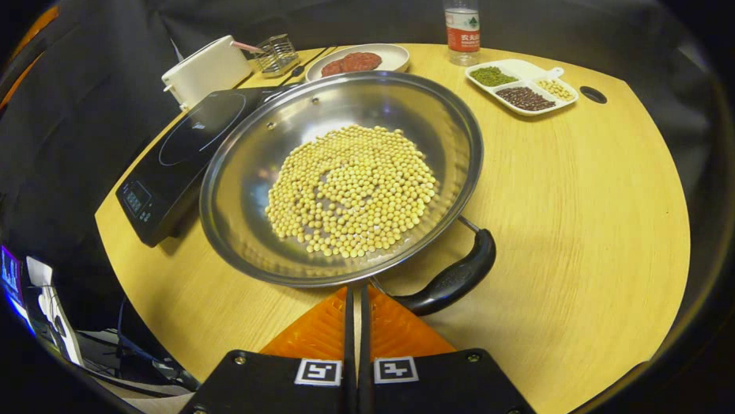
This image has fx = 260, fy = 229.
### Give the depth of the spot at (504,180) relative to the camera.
233 millimeters

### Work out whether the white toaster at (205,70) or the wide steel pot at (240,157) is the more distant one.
The white toaster

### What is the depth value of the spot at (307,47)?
575 millimeters

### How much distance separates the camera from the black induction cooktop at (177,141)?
344 millimeters

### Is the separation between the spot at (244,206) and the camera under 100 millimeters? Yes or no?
No

